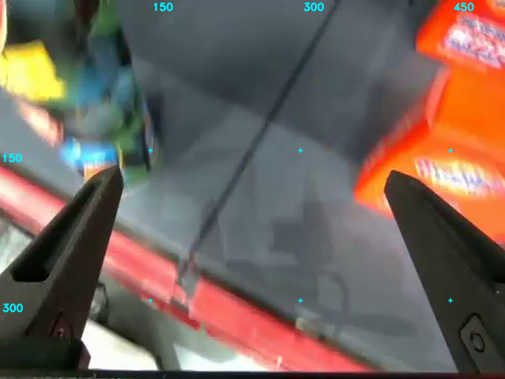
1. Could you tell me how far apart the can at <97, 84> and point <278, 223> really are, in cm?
16.1 centimetres
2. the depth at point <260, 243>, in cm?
25.4 centimetres
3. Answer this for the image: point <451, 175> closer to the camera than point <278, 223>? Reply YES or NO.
YES
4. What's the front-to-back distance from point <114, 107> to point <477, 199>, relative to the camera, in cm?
4.3 centimetres
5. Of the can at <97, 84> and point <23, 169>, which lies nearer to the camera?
the can at <97, 84>
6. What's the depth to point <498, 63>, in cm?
28.8 centimetres
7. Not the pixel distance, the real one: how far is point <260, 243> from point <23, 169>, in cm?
18.2 centimetres
